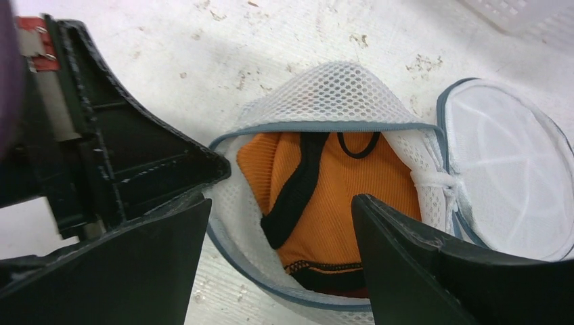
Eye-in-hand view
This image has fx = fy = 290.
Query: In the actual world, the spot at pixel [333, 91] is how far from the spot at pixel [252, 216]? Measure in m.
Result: It comes to 0.095 m.
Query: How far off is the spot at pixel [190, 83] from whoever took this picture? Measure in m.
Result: 0.300 m, roughly.
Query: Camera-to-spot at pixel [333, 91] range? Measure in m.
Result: I'd say 0.178 m.
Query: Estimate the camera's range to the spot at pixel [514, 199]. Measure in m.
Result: Depth: 0.211 m.
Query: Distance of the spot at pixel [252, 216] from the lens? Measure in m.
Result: 0.194 m or so.
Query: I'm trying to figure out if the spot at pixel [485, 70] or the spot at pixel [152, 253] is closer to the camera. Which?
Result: The spot at pixel [152, 253], I think.
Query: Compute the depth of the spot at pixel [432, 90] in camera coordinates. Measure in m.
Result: The spot at pixel [432, 90] sits about 0.289 m away.
